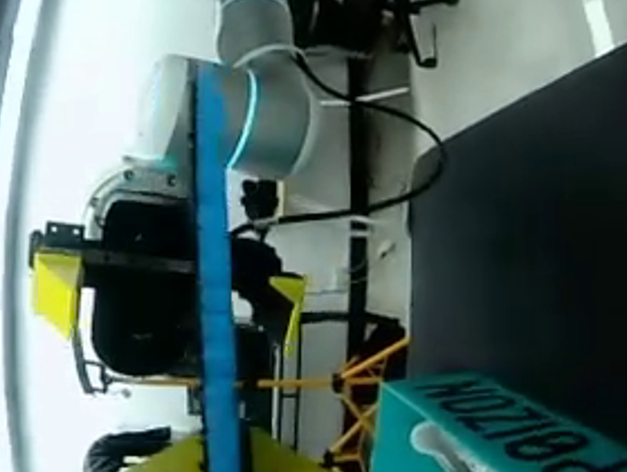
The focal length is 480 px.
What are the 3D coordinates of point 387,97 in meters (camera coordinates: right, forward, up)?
(0.501, 2.966, 0.889)

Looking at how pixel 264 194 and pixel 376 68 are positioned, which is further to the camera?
pixel 376 68

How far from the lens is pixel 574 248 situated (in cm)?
48.3

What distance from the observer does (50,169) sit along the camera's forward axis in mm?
2844

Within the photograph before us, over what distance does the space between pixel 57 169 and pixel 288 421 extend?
7.699 feet

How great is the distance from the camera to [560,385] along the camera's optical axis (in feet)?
1.572

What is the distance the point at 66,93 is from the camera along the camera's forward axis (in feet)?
9.464

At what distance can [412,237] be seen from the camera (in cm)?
93.0

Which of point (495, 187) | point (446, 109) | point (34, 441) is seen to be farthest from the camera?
point (34, 441)

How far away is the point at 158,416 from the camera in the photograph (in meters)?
2.874

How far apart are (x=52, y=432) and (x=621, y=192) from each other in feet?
11.283

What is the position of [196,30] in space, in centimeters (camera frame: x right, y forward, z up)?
(-76.6, 303.8, 145.9)

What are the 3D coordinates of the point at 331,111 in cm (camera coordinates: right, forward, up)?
(14.7, 332.5, 89.1)

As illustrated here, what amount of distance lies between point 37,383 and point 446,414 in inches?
123.35

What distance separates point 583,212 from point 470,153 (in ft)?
0.887

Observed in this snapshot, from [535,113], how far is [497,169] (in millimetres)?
112

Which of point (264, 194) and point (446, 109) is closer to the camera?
point (446, 109)

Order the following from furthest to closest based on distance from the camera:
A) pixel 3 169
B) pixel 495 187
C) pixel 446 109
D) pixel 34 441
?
pixel 34 441 → pixel 3 169 → pixel 446 109 → pixel 495 187

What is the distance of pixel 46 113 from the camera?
112.38 inches

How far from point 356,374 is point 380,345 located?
48.0 centimetres

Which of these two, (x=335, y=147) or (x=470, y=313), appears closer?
(x=470, y=313)

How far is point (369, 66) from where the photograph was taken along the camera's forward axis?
3275mm

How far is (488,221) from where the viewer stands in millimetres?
665
